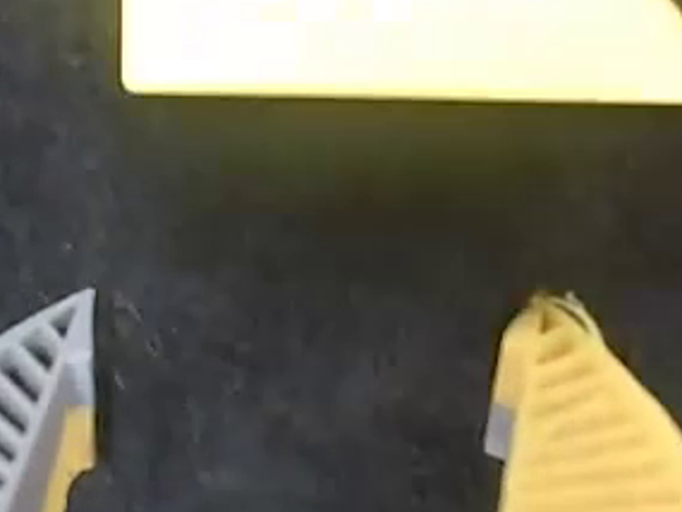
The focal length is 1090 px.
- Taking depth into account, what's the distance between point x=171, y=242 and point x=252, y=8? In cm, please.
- about 3.3 centimetres
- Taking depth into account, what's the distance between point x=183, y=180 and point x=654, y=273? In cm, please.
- about 6.1 centimetres
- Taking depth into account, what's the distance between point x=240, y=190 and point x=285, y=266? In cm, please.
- about 1.2 centimetres
